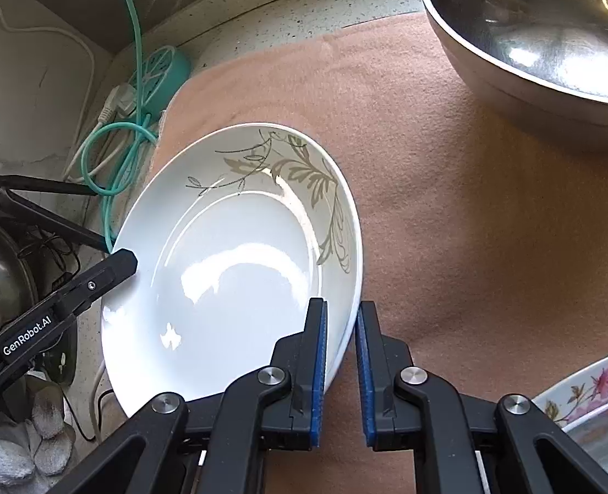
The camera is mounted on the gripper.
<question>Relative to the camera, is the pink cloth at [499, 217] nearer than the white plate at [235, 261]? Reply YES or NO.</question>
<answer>YES</answer>
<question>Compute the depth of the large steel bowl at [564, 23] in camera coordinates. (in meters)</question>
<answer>The depth of the large steel bowl at [564, 23] is 0.108 m.</answer>
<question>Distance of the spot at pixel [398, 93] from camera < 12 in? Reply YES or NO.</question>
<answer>YES</answer>
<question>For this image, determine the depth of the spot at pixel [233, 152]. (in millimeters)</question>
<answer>The camera sees the spot at pixel [233, 152] at a depth of 191 mm.</answer>
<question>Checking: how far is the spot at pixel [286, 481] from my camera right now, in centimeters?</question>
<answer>The camera is separated from the spot at pixel [286, 481] by 16.4 cm.</answer>
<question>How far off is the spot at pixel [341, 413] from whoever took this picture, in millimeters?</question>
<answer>The spot at pixel [341, 413] sits 159 mm from the camera.</answer>
